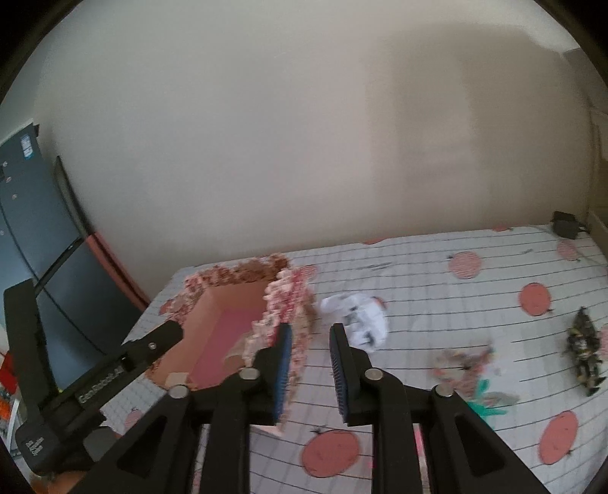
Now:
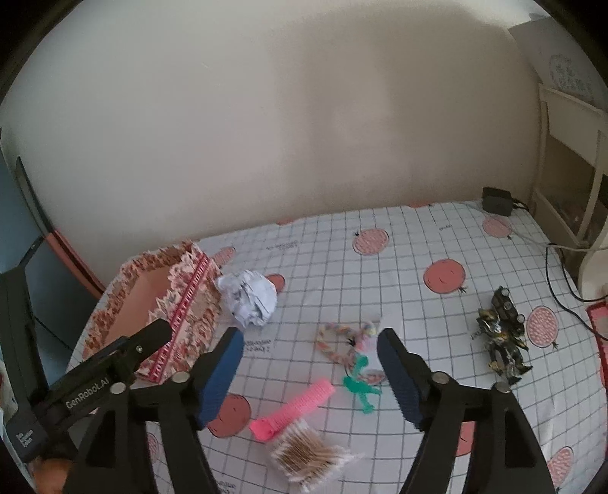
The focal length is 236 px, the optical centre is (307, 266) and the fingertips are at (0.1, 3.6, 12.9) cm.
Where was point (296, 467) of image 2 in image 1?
out of view
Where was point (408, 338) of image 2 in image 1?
[514, 359]
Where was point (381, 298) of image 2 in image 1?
[485, 321]
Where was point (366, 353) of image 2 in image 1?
[488, 376]
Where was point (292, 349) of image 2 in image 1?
[405, 377]
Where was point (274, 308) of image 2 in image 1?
[386, 334]
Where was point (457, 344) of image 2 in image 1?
[552, 362]
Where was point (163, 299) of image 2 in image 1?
[260, 322]
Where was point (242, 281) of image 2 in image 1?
[351, 304]
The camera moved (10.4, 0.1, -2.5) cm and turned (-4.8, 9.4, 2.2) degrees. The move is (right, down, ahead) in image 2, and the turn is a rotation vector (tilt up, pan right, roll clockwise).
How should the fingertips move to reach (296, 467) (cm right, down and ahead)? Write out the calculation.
Match in image 1: out of view, so can't triangulate
Depth ≈ 16.2 cm
Right of the camera ≈ -1.0 cm
Down from the camera ≈ 19.0 cm
From the fingertips = (right, down, depth) - fingertips = (-1.0, 19.0, 16.2) - (0.1, 3.6, 12.9) = (-1.1, 15.4, 3.3) cm
Between the fingers? no
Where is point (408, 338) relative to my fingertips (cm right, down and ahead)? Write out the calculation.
Match in image 1: (514, 359)
Lens distortion: too large to triangulate
Depth ≈ 26.5 cm
Right of the camera ≈ 12.6 cm
Down from the camera ≈ 8.9 cm
From the fingertips = (right, down, depth) - fingertips = (12.6, 8.9, 26.5) - (0.1, 3.6, 12.9) = (12.5, 5.3, 13.6) cm
Between the fingers? no
